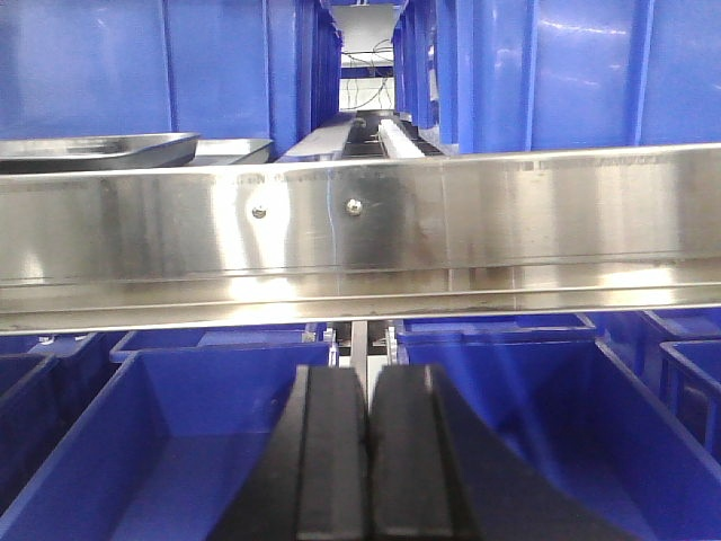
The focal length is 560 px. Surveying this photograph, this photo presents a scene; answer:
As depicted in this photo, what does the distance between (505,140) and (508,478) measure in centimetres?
27.9

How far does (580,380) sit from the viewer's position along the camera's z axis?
0.894m

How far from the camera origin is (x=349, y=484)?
7.8 cm

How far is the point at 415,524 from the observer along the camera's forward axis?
70 mm

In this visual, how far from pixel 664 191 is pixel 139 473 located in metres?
0.855

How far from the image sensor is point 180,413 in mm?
916

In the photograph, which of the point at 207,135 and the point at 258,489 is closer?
the point at 258,489

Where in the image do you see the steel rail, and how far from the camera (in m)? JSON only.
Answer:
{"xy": [361, 237], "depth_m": 0.312}

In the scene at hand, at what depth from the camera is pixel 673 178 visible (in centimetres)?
29.7

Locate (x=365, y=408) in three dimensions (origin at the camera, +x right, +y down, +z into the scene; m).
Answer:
(0.001, 0.027, 0.097)

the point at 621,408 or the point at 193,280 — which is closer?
the point at 193,280

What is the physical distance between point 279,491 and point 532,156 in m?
0.256

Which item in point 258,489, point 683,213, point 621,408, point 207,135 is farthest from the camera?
point 621,408

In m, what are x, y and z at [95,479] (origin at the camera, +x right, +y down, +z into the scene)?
(-0.357, 0.309, 0.763)

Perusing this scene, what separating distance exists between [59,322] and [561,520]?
0.334 meters

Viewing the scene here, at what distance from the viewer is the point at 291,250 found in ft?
1.034

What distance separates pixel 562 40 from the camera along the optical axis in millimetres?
315

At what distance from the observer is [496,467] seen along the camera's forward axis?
7.6 cm
